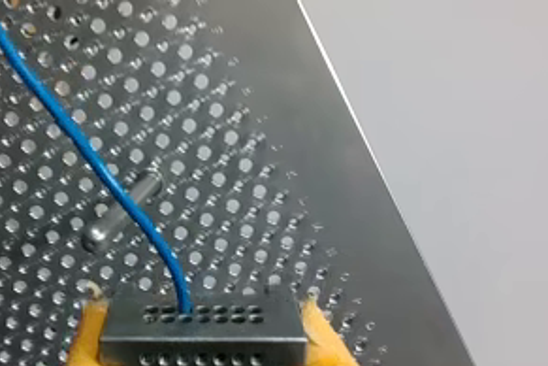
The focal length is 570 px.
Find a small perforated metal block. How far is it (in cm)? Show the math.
Location: (238, 340)
Opposite edges: (104, 333), (304, 333)
Span in the image = 304 - 104 = 200 px
Actual span ≈ 3.9 cm
Depth = focal length · actual span / span in the image = 570 · 3.9 / 200 = 11.1 cm
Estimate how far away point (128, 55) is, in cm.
35.6
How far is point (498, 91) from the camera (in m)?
0.349
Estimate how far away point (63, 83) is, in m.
0.365
